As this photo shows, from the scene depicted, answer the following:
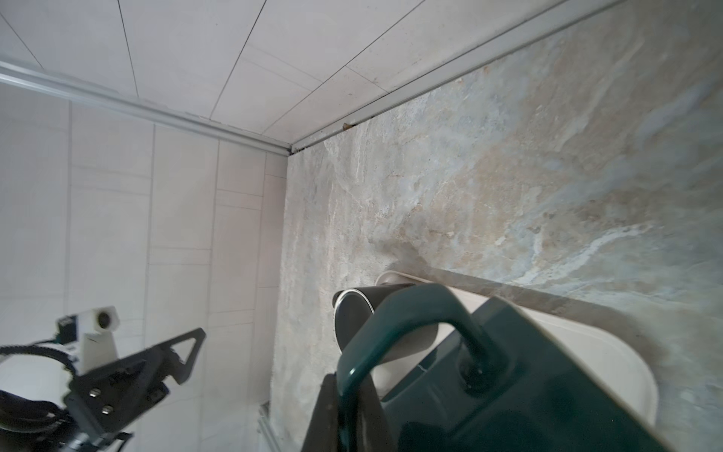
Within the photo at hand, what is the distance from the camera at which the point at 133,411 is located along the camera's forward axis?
274 millimetres

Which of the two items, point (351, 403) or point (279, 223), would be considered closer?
point (351, 403)

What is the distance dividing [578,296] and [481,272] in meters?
0.08

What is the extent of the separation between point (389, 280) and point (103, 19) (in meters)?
0.49

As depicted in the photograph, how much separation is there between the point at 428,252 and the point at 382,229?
0.295 ft

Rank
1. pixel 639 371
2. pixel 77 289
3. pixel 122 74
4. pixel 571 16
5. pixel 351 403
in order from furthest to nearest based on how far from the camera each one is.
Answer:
pixel 77 289 > pixel 122 74 > pixel 571 16 > pixel 639 371 > pixel 351 403

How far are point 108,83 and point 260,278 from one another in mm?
506

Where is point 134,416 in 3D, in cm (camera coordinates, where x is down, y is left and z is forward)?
(18.0, 23.9, 28.2)

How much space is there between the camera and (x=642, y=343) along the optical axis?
0.572 feet

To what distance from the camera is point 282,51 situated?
35.1cm

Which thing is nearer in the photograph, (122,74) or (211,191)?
(122,74)

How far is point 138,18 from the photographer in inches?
12.45

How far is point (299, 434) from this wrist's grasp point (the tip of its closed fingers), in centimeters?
60.1

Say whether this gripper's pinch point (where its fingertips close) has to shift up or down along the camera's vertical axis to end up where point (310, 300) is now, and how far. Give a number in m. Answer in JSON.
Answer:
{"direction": "down", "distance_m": 0.068}

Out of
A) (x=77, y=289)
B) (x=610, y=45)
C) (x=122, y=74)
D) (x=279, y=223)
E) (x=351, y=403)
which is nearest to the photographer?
(x=351, y=403)

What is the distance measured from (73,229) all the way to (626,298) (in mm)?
840

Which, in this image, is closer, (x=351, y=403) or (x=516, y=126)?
(x=351, y=403)

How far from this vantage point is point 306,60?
0.36 m

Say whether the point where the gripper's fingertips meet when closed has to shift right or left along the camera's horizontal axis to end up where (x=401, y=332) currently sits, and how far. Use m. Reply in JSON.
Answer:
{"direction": "right", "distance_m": 0.018}

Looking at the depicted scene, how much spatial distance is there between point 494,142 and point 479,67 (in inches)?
3.53

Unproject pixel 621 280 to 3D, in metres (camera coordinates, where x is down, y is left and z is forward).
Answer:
(0.025, -0.199, 0.184)

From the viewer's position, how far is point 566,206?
0.21m

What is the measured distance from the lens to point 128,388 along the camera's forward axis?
27.9 centimetres

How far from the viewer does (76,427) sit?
28.4 cm

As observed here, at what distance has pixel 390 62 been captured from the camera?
13.69 inches

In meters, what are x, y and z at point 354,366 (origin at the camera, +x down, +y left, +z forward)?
(0.036, -0.002, 0.079)

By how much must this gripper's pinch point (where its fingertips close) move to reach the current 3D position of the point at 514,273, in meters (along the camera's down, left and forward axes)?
(-0.024, -0.160, 0.146)
